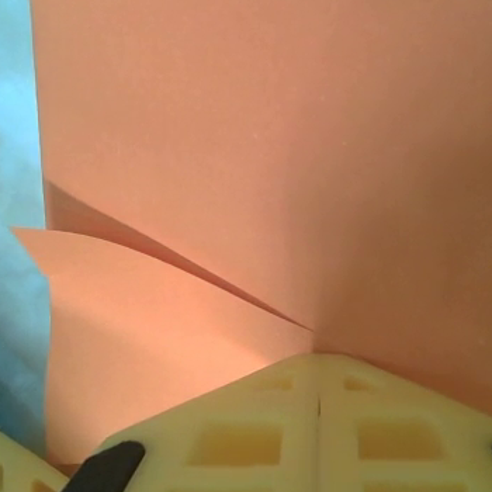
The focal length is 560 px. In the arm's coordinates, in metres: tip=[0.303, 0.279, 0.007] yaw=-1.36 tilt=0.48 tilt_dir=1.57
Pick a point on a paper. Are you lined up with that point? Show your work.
Paper: at (423, 86)
Going straight down, the gripper lands at: (323, 382)
Error right in the image ~ 0.014 m
Error up in the image ~ 0.051 m
Image right, in the arm's axes = (cos(yaw), sin(yaw)) = (cos(-1.36), sin(-1.36)) = (0.209, -0.978)
Image up, in the arm's axes = (-sin(yaw), cos(yaw)) = (0.978, 0.209)
Move = error right * image right + error up * image up = 0.014 * (0.209, -0.978) + 0.051 * (0.978, 0.209) = (0.053, -0.003) m
Target = tip + move = (0.303, 0.279) + (0.053, -0.003) = (0.356, 0.276) m
Length of the move = sqrt(0.053**2 + (-0.003)**2) = 0.053 m
Lined up (within 0.02 m)? 0.053 >= 0.02, so no
